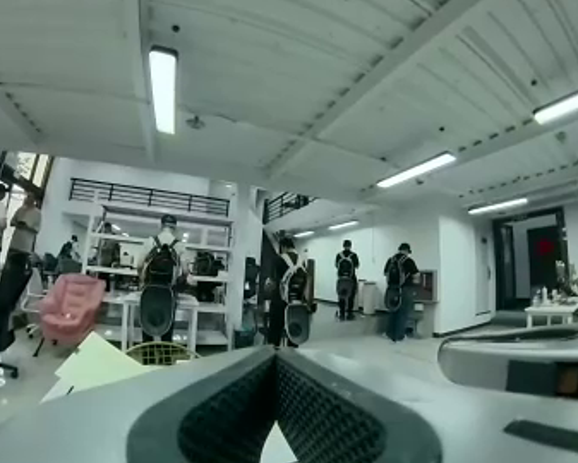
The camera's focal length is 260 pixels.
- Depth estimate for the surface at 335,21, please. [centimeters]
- The camera is 146.4 cm from the surface at 335,21.
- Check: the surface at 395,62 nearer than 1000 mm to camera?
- No
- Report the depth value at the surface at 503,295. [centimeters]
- The depth is 533.2 cm.
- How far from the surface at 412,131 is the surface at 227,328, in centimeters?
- About 345.0 cm apart.
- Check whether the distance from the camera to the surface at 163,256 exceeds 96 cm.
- Yes
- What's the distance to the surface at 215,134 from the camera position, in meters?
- I'd say 3.085 m.
